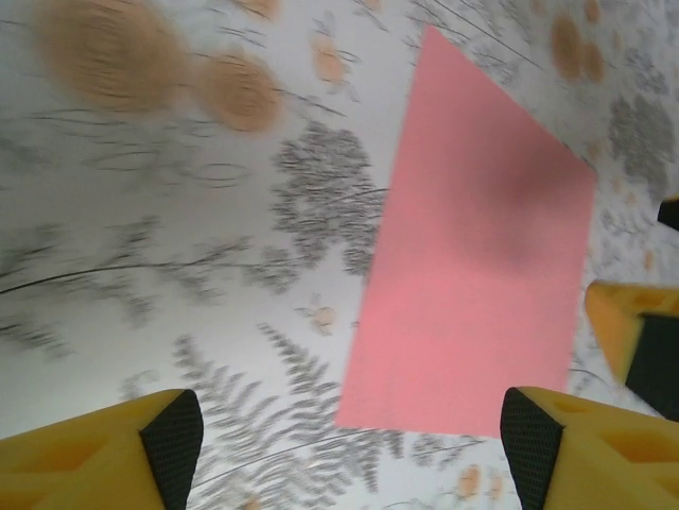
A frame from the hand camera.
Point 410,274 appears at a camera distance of 20 centimeters.
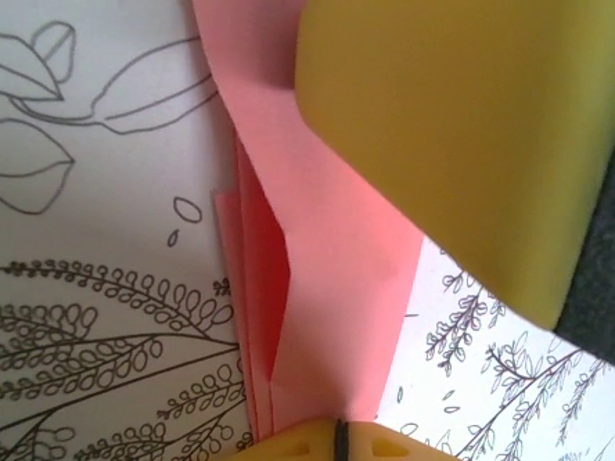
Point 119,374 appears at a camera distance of 7 centimeters.
